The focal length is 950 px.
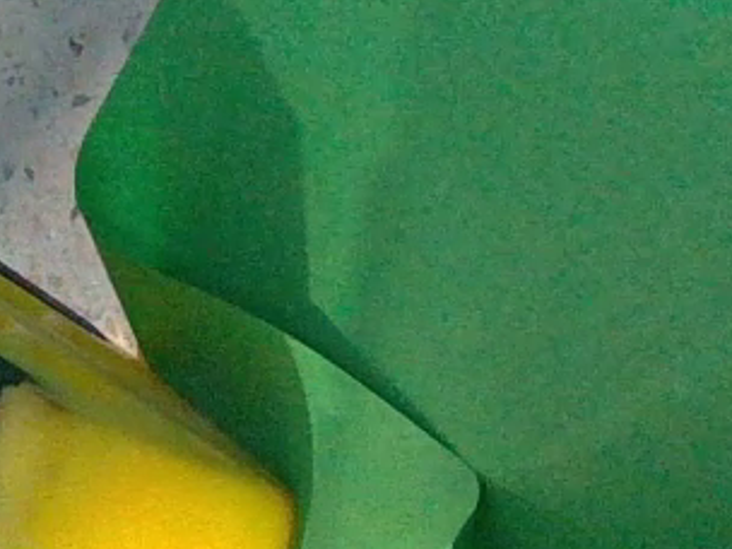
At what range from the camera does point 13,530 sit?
3.03 inches

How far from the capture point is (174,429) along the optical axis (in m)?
0.09

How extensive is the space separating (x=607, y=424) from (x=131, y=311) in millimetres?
63

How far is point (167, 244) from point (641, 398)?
6.3 centimetres

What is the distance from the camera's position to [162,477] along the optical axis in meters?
0.09

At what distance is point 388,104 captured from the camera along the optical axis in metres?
0.10

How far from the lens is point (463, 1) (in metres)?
0.10

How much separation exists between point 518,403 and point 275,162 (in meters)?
0.04

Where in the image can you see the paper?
(704,99)

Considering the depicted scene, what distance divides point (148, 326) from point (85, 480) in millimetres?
40

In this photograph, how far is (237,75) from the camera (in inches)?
4.50

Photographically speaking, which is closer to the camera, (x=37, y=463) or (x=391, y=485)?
(x=37, y=463)

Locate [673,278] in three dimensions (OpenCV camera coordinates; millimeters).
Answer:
(27, 0, 82)

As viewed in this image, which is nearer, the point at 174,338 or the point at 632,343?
the point at 632,343

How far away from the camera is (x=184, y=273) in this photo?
119 mm

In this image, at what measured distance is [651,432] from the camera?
0.08 meters

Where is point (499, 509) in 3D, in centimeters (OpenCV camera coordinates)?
(1.3, 2.3, 9.2)
